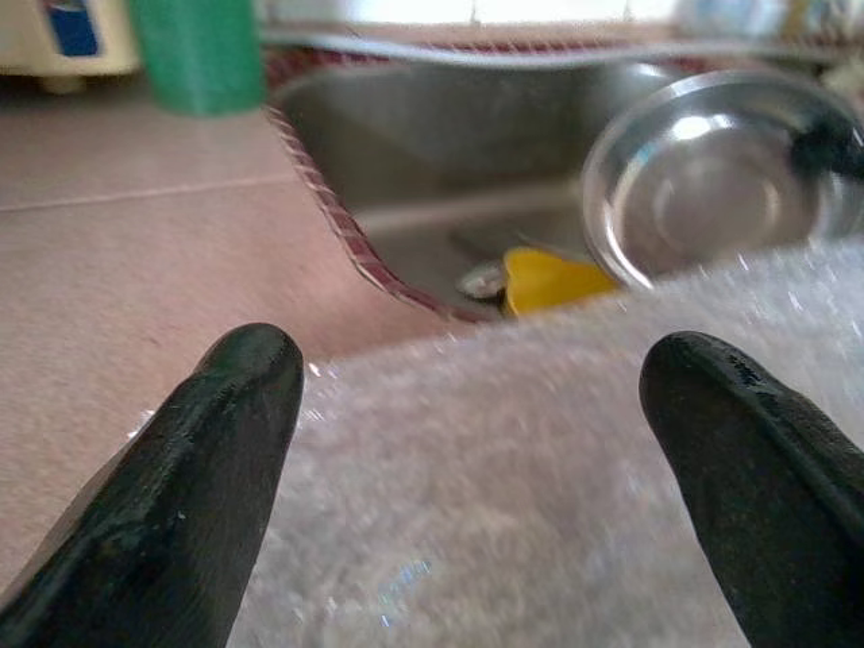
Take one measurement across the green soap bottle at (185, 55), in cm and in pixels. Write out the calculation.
Real size ≈ 5.6 cm
Edges: (145, 61), (258, 46)
Apparent size = √((258 - 145)² + (61 - 46)²) = 114 px
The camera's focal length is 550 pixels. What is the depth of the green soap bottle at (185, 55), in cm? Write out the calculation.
Depth = focal length × real size / apparent size = 550 × 5.6 / 114 = 27.0 cm
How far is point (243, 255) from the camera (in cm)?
20.4
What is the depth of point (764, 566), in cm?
6.8
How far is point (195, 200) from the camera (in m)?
0.23
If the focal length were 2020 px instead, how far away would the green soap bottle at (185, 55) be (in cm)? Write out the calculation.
Depth = focal length × real size / apparent size = 2020 × 5.6 / 114 = 99.2 cm
